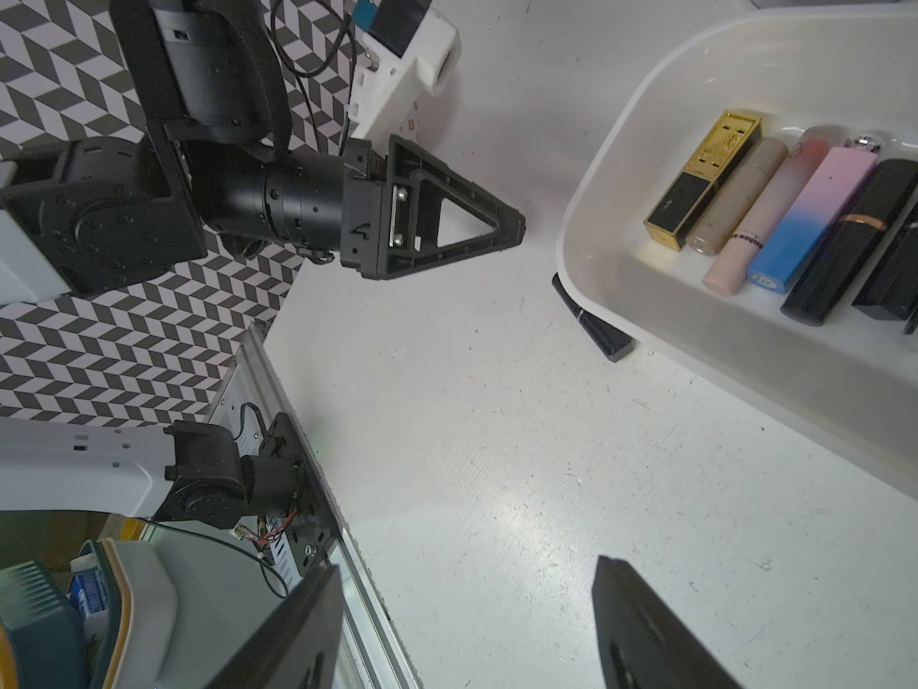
Operator: Looking through the wrist camera, on which side of the gripper would you find the pale pink tube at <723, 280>: left or right?
Robot: right
Operator: Scanning the photo from its left edge to its right, does the centre come before or after the pale pink tube?
Robot: before
Operator: Which side, right or left, should the arm veer to deliberately nudge the white storage box at <859, 67>?
Robot: right
